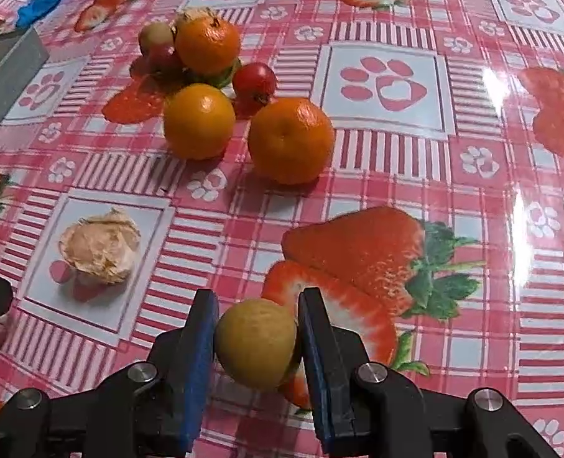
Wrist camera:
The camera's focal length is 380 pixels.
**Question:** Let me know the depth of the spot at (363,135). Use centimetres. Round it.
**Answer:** About 18 cm.

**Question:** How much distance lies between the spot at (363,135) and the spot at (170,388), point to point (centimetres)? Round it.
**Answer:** Somewhere around 14 cm.

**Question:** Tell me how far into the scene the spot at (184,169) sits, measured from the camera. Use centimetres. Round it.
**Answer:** Its depth is about 18 cm.

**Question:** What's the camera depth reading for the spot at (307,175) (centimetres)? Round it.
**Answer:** 16 cm, roughly.

